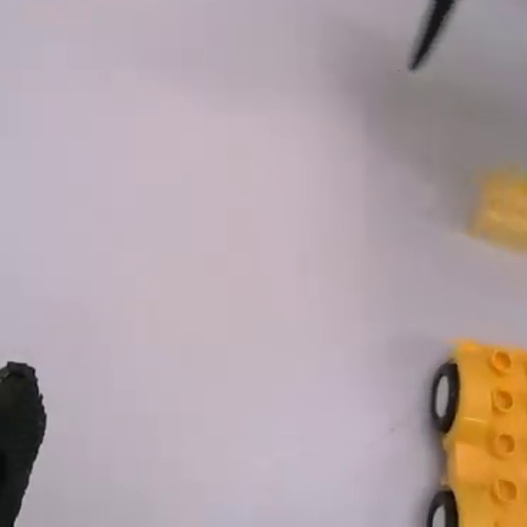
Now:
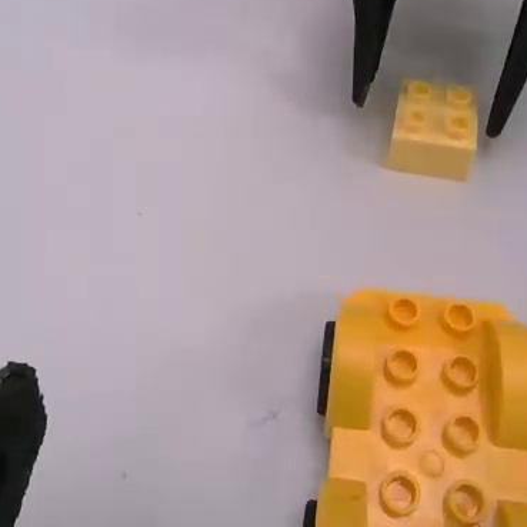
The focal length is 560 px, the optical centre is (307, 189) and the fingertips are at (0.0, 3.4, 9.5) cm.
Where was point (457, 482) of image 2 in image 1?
out of view
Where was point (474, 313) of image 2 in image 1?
out of view
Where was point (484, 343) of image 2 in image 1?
out of view
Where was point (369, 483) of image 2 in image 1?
[484, 484]
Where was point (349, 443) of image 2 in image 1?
[468, 455]
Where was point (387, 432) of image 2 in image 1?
[494, 447]
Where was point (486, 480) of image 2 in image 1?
out of view
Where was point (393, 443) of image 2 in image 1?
[498, 456]
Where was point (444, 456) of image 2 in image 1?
out of view
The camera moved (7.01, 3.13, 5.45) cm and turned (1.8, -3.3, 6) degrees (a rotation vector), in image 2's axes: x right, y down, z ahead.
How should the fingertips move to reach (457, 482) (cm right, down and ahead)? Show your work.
Match in image 1: out of view, so can't triangulate
Depth by eye ≈ 13.3 cm
Right of the camera = (x - centre x) × depth / focal length = (457 - 307) × 13.3 / 560 = 3.6 cm
Down from the camera = (y - centre y) × depth / focal length = (482 - 189) × 13.3 / 560 = 7.0 cm
Offset = (right, down, depth) - fingertips = (3.6, 7.0, 13.3) - (0.0, 3.4, 9.5) = (3.6, 3.6, 3.8) cm
Between the fingers? no
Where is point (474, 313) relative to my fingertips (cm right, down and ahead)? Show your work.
Match in image 1: out of view, so can't triangulate
Depth by eye ≈ 16.1 cm
Right of the camera = (x - centre x) × depth / focal length = (474 - 307) × 16.1 / 560 = 4.8 cm
Down from the camera = (y - centre y) × depth / focal length = (313 - 189) × 16.1 / 560 = 3.6 cm
Offset = (right, down, depth) - fingertips = (4.8, 3.6, 16.1) - (0.0, 3.4, 9.5) = (4.8, 0.2, 6.6) cm
Between the fingers? no
